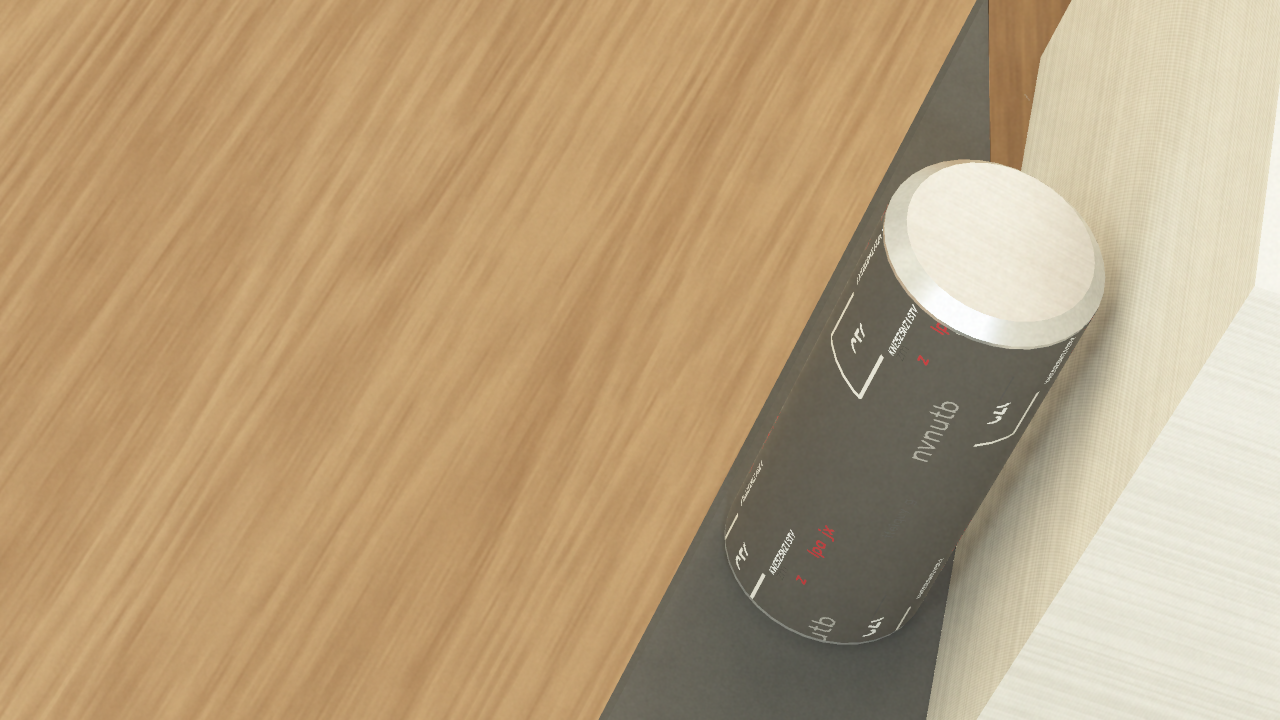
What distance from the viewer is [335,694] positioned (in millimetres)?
2030

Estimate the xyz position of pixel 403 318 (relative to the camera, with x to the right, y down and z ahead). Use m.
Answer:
(-0.117, -0.021, 2.170)

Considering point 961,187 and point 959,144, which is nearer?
point 961,187

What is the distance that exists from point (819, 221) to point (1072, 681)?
1.294m

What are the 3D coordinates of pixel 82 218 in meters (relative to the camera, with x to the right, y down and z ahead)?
(-0.274, -0.069, 2.152)

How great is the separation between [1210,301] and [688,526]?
4.042 feet

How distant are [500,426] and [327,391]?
0.087 meters

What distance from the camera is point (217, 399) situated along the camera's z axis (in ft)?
6.923

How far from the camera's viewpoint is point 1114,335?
1.002 m

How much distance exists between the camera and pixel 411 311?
2.174m

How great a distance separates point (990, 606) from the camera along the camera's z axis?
1041 mm

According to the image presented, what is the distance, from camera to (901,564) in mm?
1049

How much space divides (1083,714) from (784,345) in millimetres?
1225

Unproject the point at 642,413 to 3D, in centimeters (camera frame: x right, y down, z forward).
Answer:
(0.1, 2.7, 217.7)

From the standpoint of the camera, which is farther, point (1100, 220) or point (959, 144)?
point (959, 144)

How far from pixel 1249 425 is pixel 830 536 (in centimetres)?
15.3

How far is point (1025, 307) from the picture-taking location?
98.1 cm

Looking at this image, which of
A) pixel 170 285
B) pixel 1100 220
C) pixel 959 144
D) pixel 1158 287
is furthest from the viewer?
pixel 170 285

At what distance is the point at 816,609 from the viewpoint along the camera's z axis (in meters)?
1.065

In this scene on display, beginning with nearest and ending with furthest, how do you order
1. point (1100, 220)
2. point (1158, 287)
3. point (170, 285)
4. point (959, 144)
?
point (1158, 287)
point (1100, 220)
point (959, 144)
point (170, 285)

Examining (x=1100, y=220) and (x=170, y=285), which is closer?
(x=1100, y=220)

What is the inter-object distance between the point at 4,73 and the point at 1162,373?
4.365 ft

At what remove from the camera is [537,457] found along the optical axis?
7.030 ft
